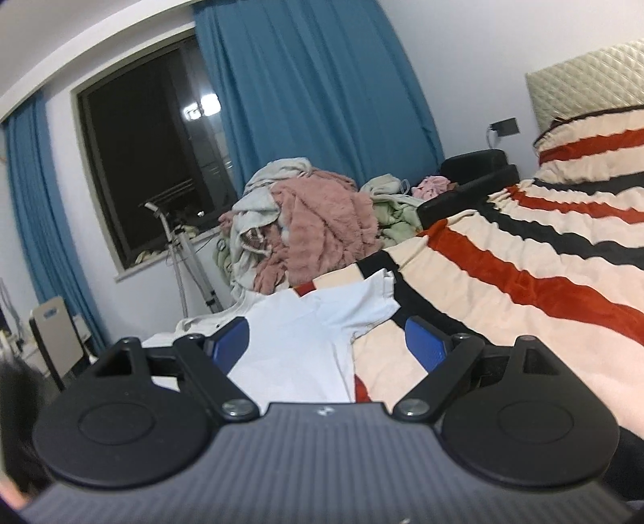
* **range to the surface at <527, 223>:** 0.655 meters
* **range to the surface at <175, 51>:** 1.612 meters
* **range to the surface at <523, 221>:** 0.675 meters
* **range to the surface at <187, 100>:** 1.710 meters
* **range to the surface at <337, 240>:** 1.328 meters
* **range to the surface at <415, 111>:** 1.910 meters
